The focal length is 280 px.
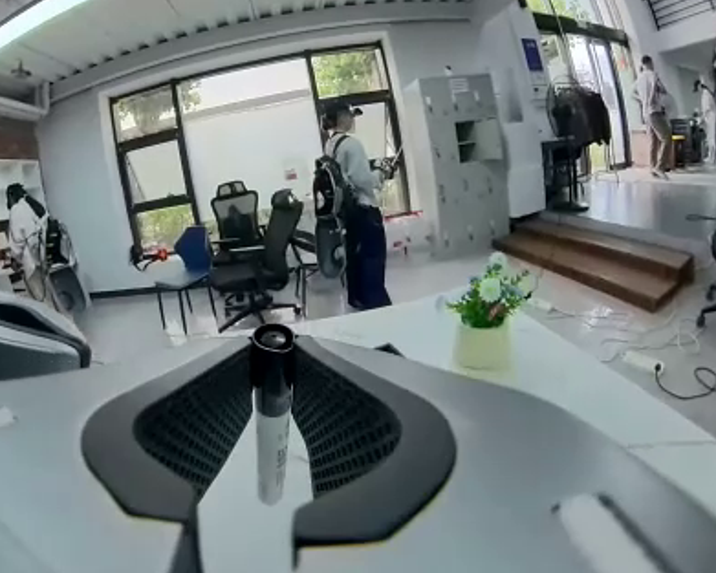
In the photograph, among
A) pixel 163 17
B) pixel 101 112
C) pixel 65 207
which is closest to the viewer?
pixel 163 17

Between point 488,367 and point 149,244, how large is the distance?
370.2cm

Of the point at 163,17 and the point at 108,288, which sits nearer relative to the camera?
the point at 163,17

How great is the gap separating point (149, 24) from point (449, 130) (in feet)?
10.60

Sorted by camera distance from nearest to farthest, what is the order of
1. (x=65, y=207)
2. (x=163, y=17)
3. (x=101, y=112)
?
(x=163, y=17) < (x=101, y=112) < (x=65, y=207)

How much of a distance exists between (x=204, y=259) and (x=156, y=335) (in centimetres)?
79.0

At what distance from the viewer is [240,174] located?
110.07 inches

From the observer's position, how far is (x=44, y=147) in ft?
5.62

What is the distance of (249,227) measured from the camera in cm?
266.5

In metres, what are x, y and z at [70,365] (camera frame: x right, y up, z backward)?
(-0.163, -0.062, -0.114)

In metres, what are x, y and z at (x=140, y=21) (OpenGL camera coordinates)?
(-1.855, 2.326, -1.191)

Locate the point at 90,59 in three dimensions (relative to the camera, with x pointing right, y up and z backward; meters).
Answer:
(-2.780, 2.308, -1.353)

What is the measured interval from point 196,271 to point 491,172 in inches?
123.58

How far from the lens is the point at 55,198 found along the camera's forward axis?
2.00 metres

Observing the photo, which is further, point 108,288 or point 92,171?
point 108,288

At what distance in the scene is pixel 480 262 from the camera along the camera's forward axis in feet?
9.32

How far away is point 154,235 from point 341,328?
3313mm

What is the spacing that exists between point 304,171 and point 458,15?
9.142ft

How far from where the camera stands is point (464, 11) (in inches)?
93.77

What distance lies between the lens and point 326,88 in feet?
8.78

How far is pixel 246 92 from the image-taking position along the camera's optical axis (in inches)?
96.27

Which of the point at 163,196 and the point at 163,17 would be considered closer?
the point at 163,17

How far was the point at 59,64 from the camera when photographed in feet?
3.78
